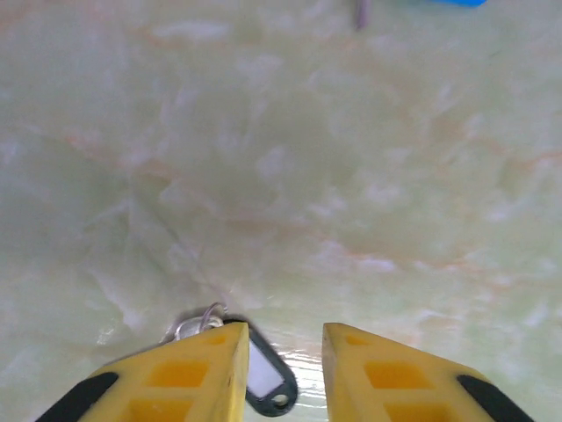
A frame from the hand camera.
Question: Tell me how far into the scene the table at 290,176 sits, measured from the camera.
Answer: Approximately 5.7 inches.

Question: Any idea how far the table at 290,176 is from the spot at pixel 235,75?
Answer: Approximately 1.9 inches.

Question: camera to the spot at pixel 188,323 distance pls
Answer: Approximately 5.6 inches.

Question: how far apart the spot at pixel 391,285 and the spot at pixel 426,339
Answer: Approximately 1.2 inches.

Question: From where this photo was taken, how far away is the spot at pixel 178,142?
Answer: Approximately 5.5 inches.

